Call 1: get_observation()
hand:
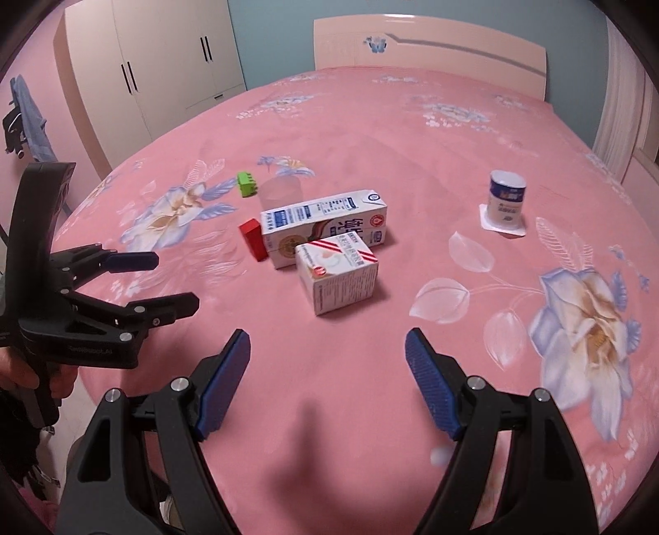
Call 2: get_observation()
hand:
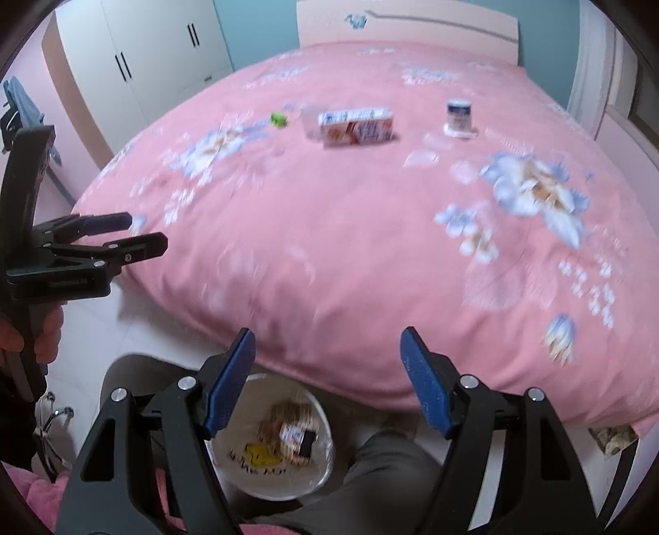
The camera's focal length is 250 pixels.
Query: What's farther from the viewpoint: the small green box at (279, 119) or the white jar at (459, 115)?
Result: The small green box.
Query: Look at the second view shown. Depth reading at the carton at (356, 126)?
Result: 35.2 cm.
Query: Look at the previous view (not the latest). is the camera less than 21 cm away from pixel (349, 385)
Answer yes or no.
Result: Yes.
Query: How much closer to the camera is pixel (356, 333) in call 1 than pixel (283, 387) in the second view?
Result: 30.6 cm.
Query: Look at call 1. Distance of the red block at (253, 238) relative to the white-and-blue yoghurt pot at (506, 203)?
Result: 28.6 cm.
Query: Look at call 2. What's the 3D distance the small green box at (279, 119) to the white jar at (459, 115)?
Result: 34.7 cm.
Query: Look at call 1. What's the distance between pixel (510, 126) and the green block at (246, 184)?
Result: 76.1 cm.
